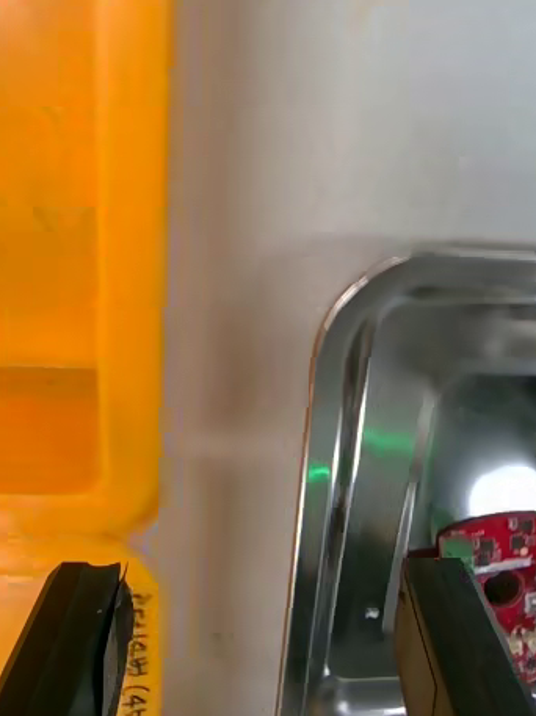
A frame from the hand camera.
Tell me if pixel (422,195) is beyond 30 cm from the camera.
No.

